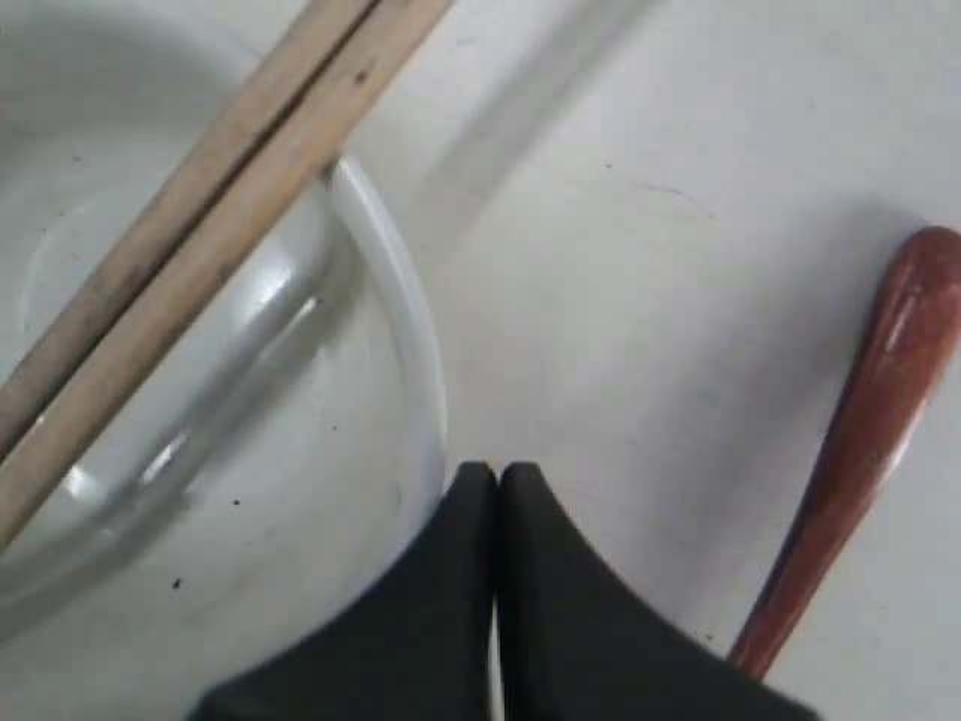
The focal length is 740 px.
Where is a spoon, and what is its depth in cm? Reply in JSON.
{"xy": [864, 436], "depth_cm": 14.4}
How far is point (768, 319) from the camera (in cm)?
14.9
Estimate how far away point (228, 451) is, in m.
0.162
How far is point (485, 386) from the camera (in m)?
0.157
